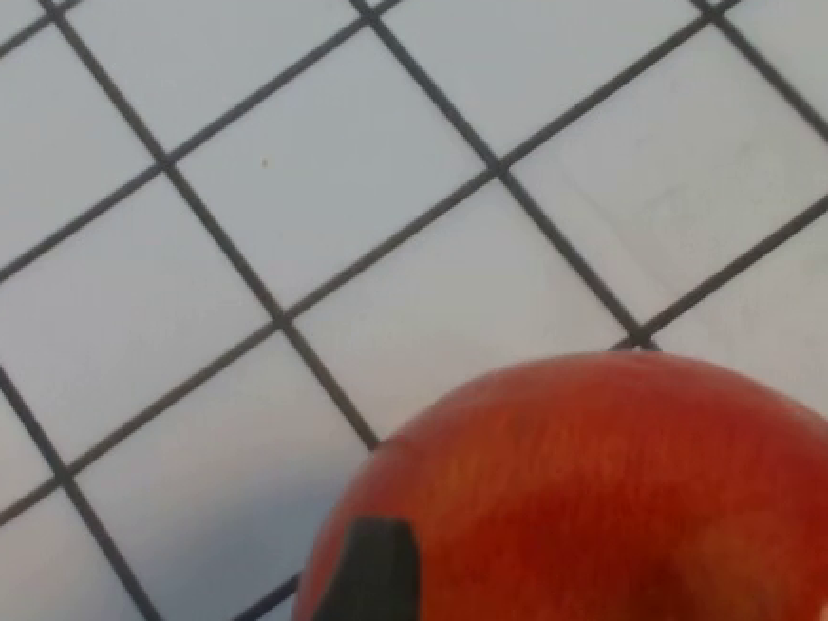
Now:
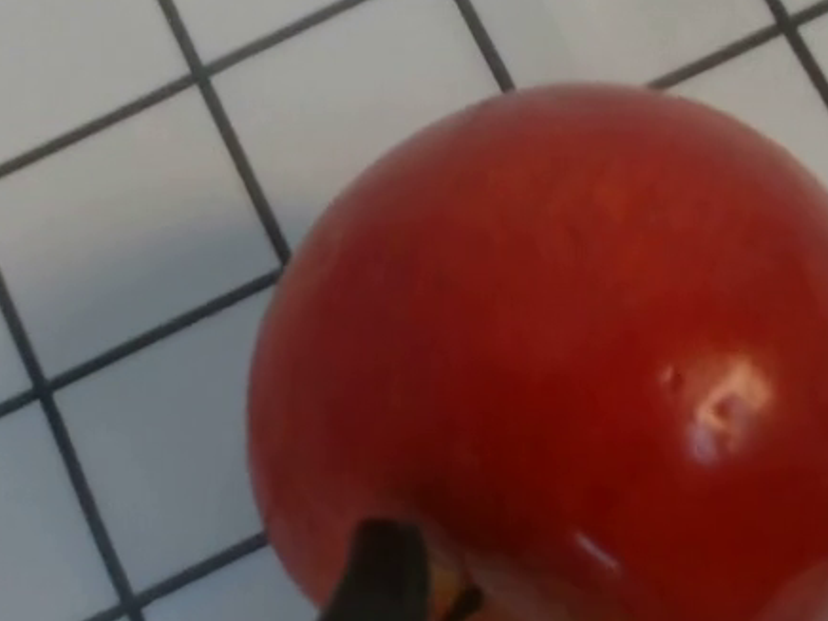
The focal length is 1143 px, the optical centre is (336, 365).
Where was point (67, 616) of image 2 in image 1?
out of view
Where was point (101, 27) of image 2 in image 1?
out of view
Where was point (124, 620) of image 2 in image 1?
out of view
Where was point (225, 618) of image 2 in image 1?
out of view
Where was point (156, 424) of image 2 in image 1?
out of view
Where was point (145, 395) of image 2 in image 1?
out of view
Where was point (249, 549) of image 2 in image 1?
out of view
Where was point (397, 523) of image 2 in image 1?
moved
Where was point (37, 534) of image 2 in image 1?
out of view
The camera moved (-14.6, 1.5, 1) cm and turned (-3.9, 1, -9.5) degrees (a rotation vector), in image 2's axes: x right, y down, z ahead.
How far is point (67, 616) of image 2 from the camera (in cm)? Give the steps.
Same point in image 1: out of view, so can't triangulate
Depth: about 20.1 cm
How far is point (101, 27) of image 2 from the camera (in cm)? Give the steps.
Same point in image 1: out of view, so can't triangulate
Depth: about 21.6 cm
